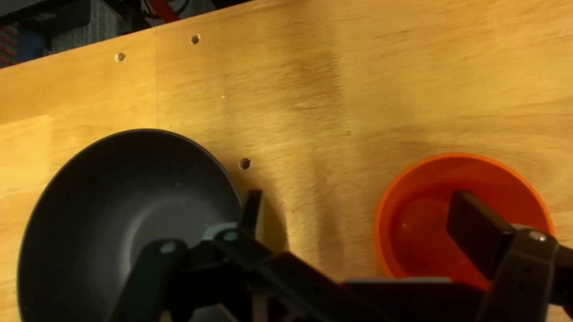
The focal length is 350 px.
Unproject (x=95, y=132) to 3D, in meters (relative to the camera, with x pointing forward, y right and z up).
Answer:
(0.344, -0.187, 0.028)

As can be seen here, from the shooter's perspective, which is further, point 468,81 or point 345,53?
point 345,53

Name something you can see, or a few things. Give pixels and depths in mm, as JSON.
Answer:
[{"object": "bowl", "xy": [107, 193], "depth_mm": 283}, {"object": "cup", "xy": [418, 226], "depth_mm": 247}]

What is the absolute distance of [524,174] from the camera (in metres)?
0.240

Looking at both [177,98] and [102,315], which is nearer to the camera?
[102,315]

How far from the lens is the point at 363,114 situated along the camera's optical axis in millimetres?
279

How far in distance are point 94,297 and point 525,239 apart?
0.961ft

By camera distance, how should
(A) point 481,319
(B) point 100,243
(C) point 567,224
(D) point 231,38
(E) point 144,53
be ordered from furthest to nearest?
1. (E) point 144,53
2. (D) point 231,38
3. (B) point 100,243
4. (C) point 567,224
5. (A) point 481,319

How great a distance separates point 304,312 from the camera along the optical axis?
7.8 centimetres

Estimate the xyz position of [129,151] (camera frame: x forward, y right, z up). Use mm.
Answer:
(267, -119, 7)

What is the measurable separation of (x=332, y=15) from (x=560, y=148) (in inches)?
7.99

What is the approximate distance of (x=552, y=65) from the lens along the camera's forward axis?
0.251 m

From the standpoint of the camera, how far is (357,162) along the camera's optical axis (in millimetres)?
271

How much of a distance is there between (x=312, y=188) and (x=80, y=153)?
17.4 centimetres

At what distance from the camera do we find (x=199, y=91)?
323 mm

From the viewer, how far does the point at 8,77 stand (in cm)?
39.0

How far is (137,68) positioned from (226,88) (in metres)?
0.101

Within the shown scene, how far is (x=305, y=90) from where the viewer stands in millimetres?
296
